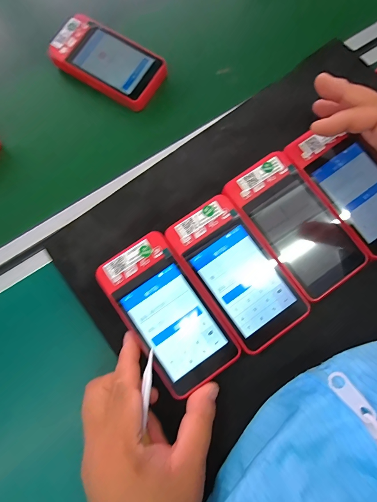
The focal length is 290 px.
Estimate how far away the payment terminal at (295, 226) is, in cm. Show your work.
Edges: (251, 166), (344, 282)
Actual span ≈ 12.6 cm
Span in the image = √((344 - 251)² + (282 - 166)²) = 149 px
Depth = focal length × actual span / span in the image = 290 × 12.6 / 149 = 24.5 cm
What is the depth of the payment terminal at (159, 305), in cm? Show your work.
Edges: (123, 249), (210, 380)
Actual span ≈ 12.5 cm
Span in the image = √((210 - 123)² + (380 - 249)²) = 157 px
Depth = focal length × actual span / span in the image = 290 × 12.5 / 157 = 23.1 cm
